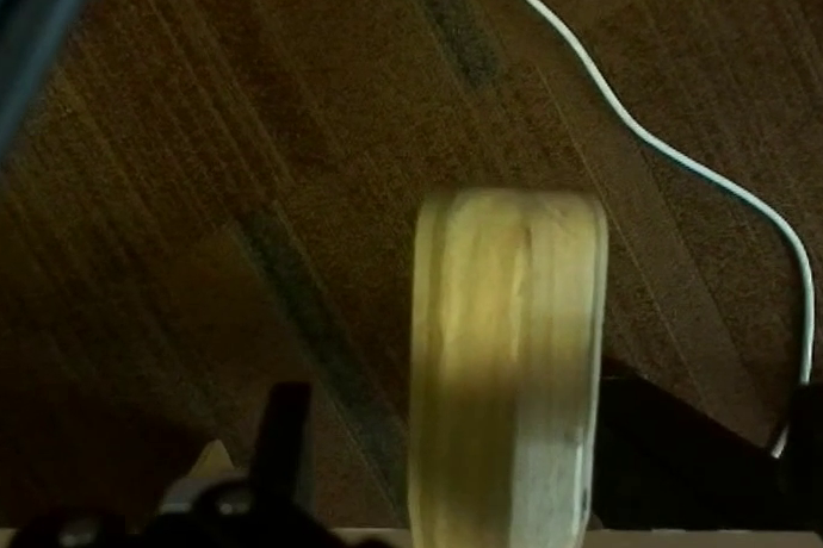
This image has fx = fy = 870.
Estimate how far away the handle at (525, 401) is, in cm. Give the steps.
Real size ≈ 3.5 cm
Edge pixels: (409, 397), (597, 405)
Apparent size = √((597 - 409)² + (405 - 397)²) = 188 px
Depth = focal length · real size / apparent size = 870 · 3.5 / 188 = 16.2 cm
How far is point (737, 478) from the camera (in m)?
0.65
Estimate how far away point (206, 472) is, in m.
0.90
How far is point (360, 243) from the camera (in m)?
0.99
